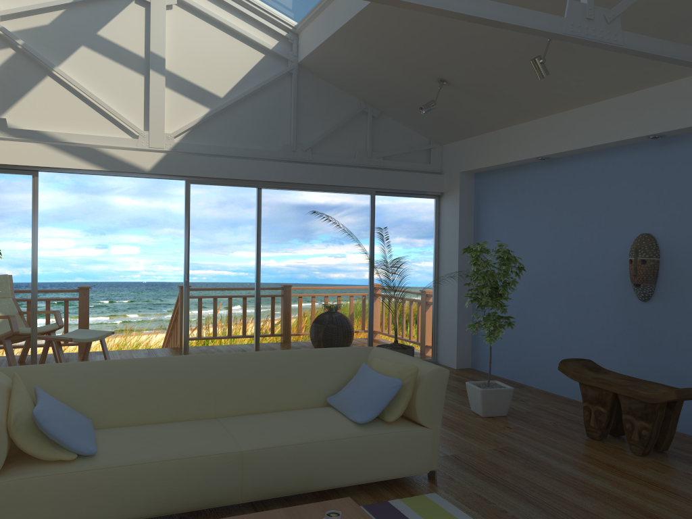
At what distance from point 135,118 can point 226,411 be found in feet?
11.0

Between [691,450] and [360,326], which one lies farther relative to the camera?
[360,326]

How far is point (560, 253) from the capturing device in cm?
554

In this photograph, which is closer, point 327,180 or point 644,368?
point 644,368

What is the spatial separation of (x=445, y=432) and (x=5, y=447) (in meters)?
2.84

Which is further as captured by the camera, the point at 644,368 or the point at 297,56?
the point at 297,56

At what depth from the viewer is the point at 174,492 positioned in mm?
2747

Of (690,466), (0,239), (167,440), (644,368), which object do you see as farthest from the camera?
(0,239)

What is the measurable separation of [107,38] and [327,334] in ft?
11.8

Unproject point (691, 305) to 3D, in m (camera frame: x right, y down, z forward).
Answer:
(2.51, 0.33, 4.36)

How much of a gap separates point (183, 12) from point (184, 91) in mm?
762

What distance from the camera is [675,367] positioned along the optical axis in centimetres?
447

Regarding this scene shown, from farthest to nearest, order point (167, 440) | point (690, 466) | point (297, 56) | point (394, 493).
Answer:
point (297, 56) > point (690, 466) > point (394, 493) > point (167, 440)

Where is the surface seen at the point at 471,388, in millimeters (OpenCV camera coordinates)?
(1016, 1049, 4859)

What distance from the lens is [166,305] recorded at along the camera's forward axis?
12115mm

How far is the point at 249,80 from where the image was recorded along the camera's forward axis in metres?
6.09

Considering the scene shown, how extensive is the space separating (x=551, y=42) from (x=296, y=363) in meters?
2.93

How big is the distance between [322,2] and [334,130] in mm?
1370

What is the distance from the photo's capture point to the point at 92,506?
261 cm

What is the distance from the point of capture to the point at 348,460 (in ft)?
10.2

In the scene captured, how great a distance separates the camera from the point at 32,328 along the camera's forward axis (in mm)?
5342

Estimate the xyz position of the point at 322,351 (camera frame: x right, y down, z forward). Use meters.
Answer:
(-0.15, 0.60, 3.92)

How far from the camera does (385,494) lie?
3211mm
